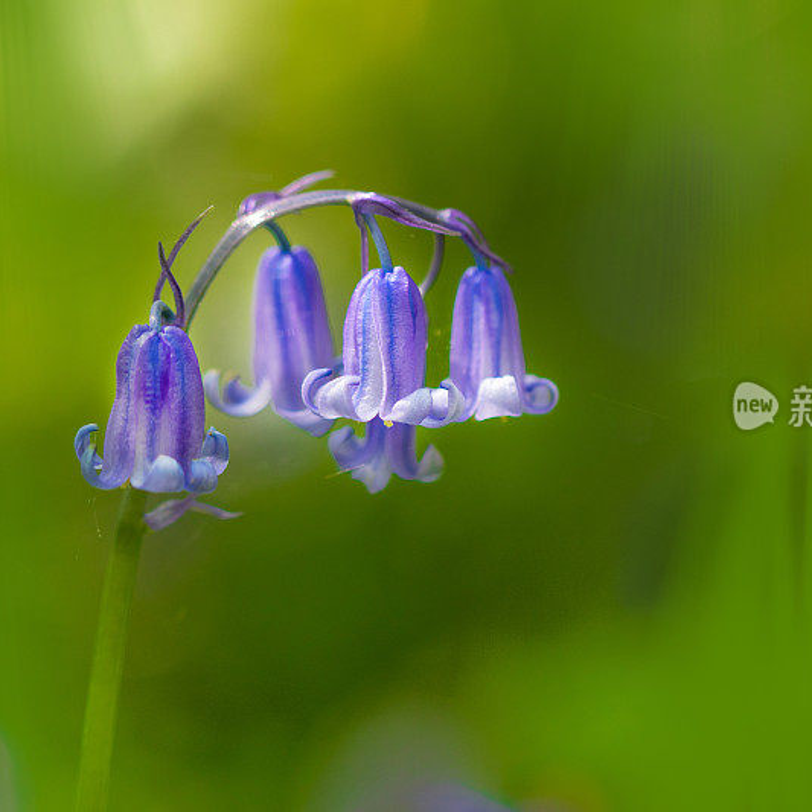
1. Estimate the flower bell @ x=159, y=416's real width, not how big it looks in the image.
Maybe 0.013 m.
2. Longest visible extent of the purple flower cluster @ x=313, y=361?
0.043 m.
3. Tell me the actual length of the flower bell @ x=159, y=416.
It's 0.026 m long.
